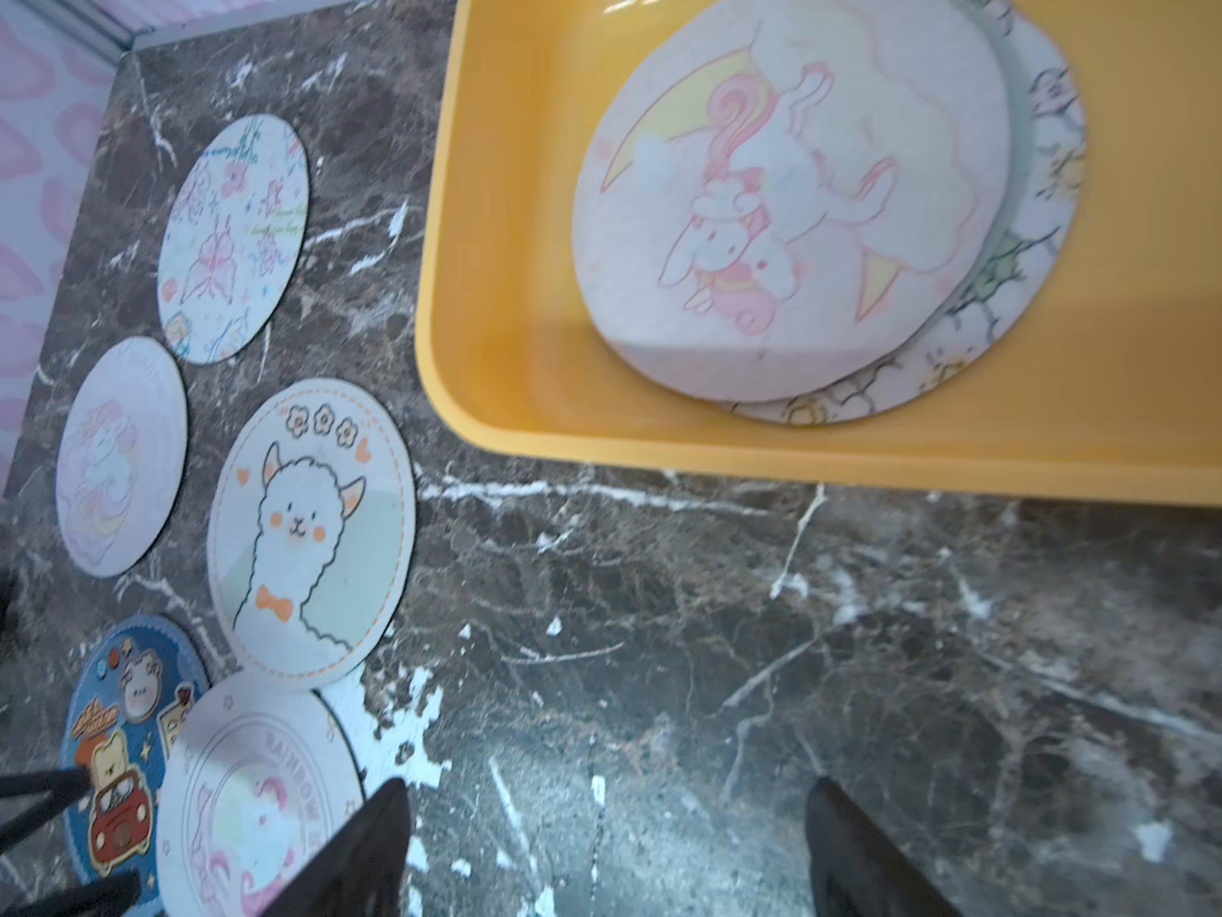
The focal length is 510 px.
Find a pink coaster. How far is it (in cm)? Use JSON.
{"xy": [793, 179], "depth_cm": 21.1}
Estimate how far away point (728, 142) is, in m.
0.225
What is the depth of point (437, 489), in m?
0.286
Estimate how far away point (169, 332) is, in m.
0.402
